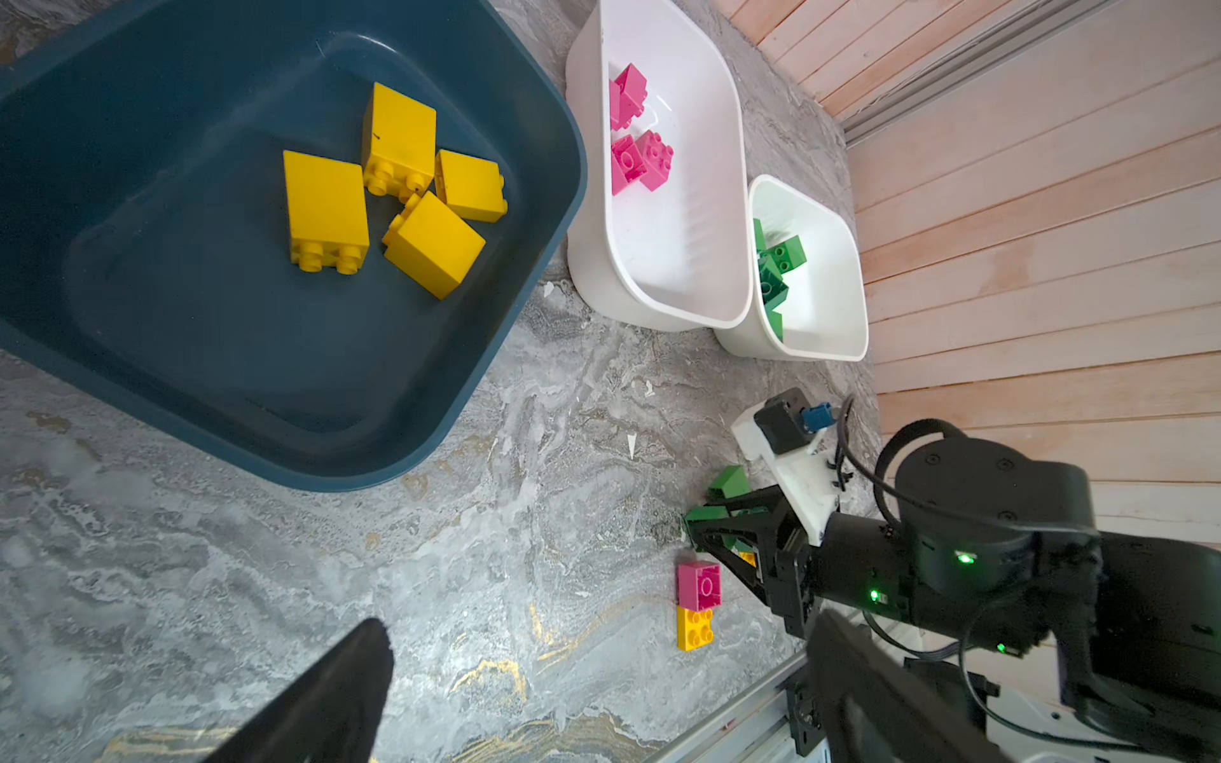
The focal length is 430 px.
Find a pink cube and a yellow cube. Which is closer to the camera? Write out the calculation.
Pink cube: at (697, 573), depth ≈ 34.7 cm
Yellow cube: at (328, 224), depth ≈ 20.2 cm
Comparison: 20.2 < 34.7
Closer: yellow cube
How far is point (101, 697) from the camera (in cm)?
16.5
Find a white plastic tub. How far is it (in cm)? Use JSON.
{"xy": [659, 250], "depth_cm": 39.4}
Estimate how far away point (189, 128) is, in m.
0.192
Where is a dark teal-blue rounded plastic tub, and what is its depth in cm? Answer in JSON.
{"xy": [315, 374], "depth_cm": 21.8}
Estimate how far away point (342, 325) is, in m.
0.227
